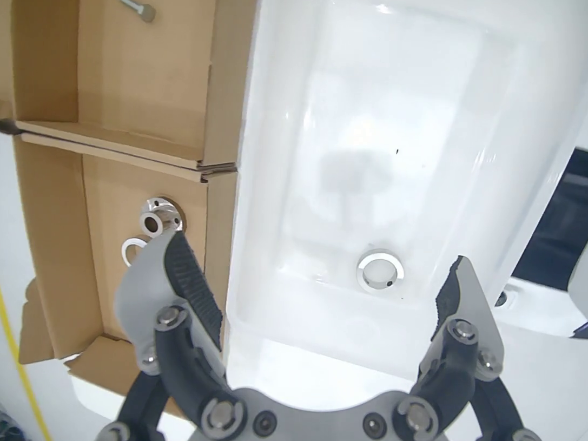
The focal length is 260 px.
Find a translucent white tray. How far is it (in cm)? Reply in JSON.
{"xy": [421, 94], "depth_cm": 22.6}
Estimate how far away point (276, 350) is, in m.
0.35
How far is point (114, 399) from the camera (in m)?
0.45
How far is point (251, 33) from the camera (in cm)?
22.5
